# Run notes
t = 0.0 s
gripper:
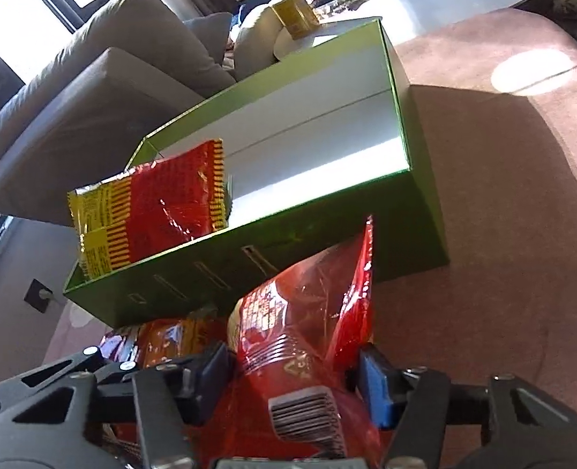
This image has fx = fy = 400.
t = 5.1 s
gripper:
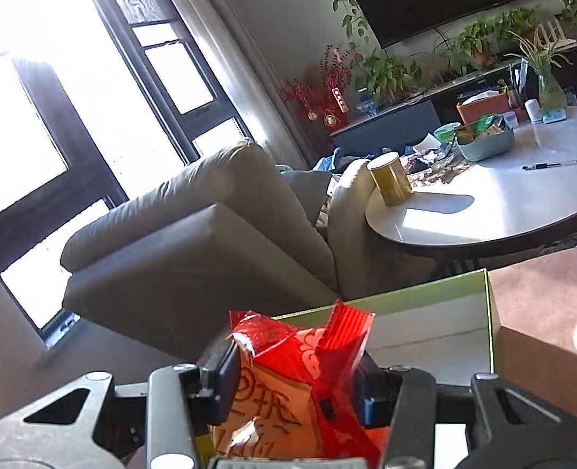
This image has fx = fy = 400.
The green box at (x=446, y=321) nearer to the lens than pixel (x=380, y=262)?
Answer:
Yes
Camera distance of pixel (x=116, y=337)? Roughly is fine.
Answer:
Approximately 1258 millimeters
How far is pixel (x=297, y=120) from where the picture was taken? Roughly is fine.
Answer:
Approximately 2523 millimeters
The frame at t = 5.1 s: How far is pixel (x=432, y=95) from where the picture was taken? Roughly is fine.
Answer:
Approximately 2125 millimeters
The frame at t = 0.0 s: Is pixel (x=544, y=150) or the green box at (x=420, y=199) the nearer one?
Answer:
The green box at (x=420, y=199)
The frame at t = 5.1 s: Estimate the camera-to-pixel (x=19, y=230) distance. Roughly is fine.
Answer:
Approximately 1129 millimeters
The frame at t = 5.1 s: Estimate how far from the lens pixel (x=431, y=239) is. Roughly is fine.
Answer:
Approximately 760 millimeters
